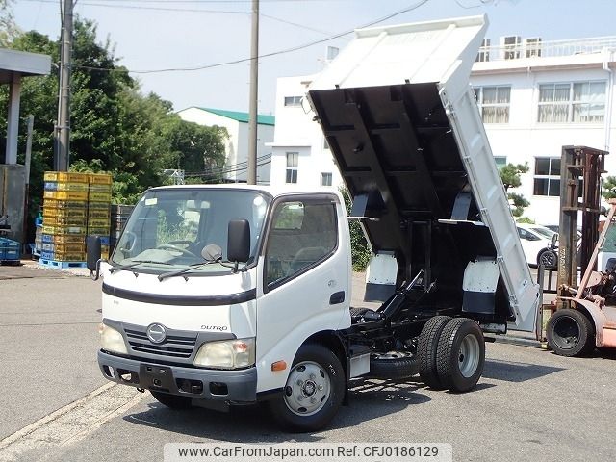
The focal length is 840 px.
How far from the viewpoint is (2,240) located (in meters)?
21.4

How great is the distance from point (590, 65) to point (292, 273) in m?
27.0

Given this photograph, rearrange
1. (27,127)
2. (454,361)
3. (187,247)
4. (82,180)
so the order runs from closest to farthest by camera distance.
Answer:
(187,247) < (454,361) < (82,180) < (27,127)

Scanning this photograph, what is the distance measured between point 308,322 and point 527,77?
27901 mm

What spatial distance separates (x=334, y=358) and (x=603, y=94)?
26.7 meters

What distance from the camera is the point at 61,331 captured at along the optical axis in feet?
41.1

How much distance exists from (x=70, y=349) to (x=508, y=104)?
2612cm

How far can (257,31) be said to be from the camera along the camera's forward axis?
25.2 metres

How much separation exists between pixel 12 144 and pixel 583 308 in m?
17.8

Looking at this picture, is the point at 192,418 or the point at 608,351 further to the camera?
the point at 608,351

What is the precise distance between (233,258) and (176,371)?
3.37 ft

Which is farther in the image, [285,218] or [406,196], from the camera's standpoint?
[406,196]

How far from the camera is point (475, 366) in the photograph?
9398mm

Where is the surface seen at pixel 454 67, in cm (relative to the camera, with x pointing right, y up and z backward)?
(148, 165, -846)

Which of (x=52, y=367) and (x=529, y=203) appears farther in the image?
(x=529, y=203)

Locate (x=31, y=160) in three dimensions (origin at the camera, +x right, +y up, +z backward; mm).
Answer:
(-8773, 2243, -26578)

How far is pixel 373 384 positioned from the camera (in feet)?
31.0

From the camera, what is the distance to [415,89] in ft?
28.7

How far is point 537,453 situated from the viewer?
6988mm

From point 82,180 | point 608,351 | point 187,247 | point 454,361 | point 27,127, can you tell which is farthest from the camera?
point 27,127

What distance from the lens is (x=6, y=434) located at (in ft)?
23.4

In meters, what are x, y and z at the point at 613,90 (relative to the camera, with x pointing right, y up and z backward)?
(11.24, 5.15, -30.83)

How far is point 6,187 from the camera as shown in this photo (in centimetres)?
2316
